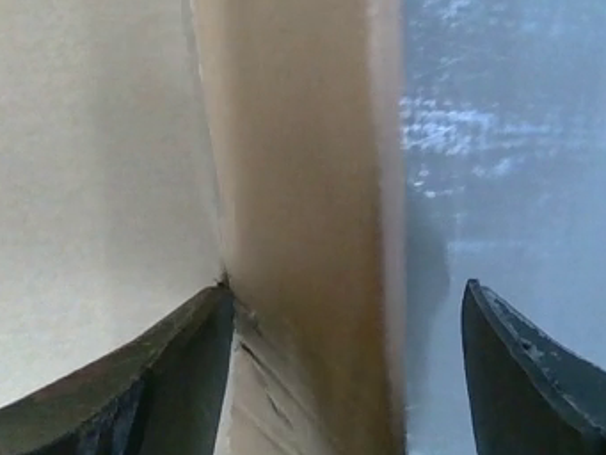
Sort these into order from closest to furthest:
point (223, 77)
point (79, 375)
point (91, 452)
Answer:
point (91, 452) < point (79, 375) < point (223, 77)

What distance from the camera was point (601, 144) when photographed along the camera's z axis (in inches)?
6.04

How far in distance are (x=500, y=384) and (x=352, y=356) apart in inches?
0.97

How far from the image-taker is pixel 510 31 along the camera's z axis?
0.143 meters

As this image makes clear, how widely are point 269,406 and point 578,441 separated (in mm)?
84

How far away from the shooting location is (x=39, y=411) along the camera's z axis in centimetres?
8.6

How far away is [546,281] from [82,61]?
0.374 feet

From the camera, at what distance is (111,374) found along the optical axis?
98mm

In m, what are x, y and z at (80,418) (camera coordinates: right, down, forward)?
(-0.025, 0.022, 0.083)

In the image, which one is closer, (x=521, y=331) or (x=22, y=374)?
(x=521, y=331)

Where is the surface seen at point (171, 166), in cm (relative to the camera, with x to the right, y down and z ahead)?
(-2.7, -1.3, 14.6)

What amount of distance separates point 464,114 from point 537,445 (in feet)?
0.264

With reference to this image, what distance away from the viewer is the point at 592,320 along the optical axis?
16.9cm

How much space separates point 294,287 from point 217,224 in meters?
0.031

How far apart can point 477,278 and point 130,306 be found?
0.079 m

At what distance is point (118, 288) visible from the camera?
0.154m

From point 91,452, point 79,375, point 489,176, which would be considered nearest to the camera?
point 91,452

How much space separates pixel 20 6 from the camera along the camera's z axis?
13.4cm

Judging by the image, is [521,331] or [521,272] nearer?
[521,331]

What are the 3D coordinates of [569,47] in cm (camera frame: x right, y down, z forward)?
(5.8, -3.9, 14.6)

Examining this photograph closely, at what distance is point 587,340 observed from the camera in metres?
0.170

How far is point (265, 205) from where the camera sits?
0.129 m

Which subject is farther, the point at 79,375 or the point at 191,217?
the point at 191,217
